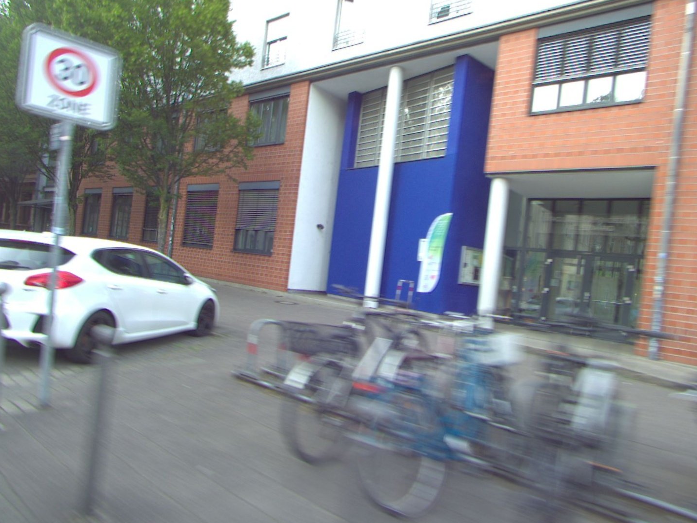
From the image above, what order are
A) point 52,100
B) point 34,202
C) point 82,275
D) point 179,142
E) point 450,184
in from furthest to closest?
point 34,202 > point 179,142 > point 450,184 > point 82,275 > point 52,100

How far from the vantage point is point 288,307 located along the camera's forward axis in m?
13.4

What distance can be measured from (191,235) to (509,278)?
13.0m

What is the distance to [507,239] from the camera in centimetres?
1456

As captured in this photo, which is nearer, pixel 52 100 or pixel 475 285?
pixel 52 100

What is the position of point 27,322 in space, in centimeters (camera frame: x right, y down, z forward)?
(-348, 64, 528)

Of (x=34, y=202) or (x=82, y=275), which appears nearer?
(x=82, y=275)

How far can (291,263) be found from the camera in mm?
16290

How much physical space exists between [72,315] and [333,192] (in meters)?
12.7

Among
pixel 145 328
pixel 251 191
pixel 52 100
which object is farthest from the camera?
pixel 251 191

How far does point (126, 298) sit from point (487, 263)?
27.1ft

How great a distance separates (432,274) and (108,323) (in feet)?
24.9

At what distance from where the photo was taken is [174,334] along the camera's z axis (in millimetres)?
8247

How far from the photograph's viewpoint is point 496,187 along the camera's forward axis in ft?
38.4

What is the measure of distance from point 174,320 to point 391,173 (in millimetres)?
8472

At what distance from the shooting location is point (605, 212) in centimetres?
1496

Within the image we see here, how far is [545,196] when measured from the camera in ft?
43.5

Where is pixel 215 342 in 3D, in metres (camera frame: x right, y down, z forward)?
(-2.12, 1.24, 7.69)

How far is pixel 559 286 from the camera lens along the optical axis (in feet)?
50.3

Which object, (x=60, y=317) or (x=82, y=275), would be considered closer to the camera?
(x=60, y=317)

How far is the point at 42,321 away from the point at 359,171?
39.0 feet

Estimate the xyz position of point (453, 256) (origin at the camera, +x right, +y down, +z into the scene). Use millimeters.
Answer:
(2831, -117, 12917)

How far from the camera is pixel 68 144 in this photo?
1752 cm
